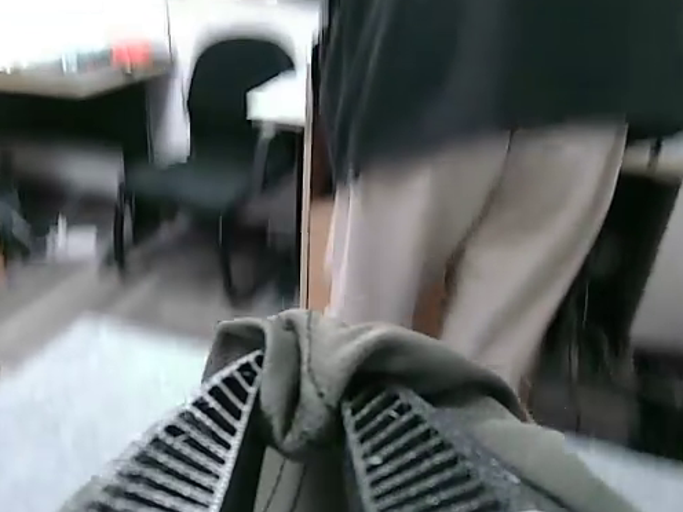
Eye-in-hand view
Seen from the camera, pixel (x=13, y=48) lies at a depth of 7 ft.
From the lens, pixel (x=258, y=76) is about 6 ft away.
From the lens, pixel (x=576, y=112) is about 2 ft away.
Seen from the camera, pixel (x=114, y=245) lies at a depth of 7 ft.
